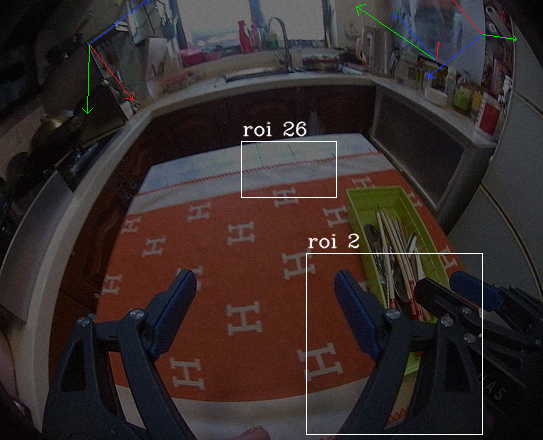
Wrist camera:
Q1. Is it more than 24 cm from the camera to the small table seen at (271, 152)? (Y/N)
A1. Y

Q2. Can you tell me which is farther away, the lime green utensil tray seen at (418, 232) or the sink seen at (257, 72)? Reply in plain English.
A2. Out of the lime green utensil tray seen at (418, 232) and the sink seen at (257, 72), the one further from the camera is the sink.

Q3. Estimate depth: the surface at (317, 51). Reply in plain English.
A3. The distance between the lens and the surface at (317, 51) is 107.9 cm.

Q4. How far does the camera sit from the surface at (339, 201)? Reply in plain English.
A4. The estimated depth of the surface at (339, 201) from the camera is 37.9 cm.

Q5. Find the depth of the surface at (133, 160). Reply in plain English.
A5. The distance between the camera and the surface at (133, 160) comes out to 62.8 cm.

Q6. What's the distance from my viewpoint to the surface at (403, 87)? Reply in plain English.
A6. The estimated depth of the surface at (403, 87) from the camera is 68.5 cm.

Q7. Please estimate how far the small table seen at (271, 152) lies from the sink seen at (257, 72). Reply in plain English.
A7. Measured in 3D, the distance from the small table seen at (271, 152) to the sink seen at (257, 72) is 80.8 cm.

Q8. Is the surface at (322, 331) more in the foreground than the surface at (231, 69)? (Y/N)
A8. Y

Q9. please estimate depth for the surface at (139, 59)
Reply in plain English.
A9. Relative to the camera, the surface at (139, 59) sits at a depth of 67.3 cm.

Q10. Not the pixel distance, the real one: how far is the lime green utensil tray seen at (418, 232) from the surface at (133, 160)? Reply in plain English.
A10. A string stretched from the lime green utensil tray seen at (418, 232) to the surface at (133, 160) would measure 84.2 cm.

